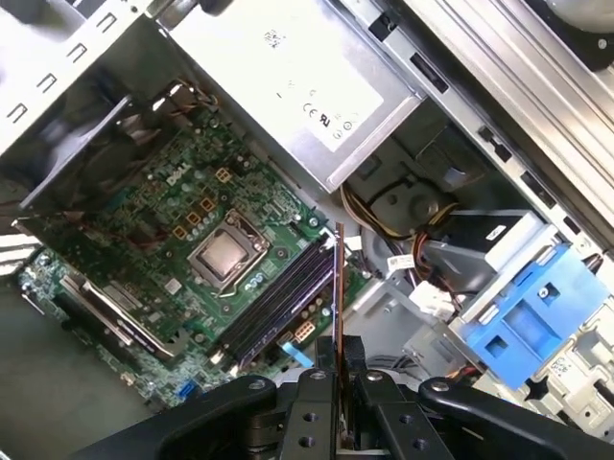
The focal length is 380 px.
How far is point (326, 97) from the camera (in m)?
0.22
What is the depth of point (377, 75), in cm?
21.8
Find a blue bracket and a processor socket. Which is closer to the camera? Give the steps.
Blue bracket: at (553, 296), depth ≈ 22.2 cm
Processor socket: at (233, 248), depth ≈ 35.9 cm
Compare the depths: 22.2 < 35.9
Closer to the camera: blue bracket
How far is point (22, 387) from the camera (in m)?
0.28
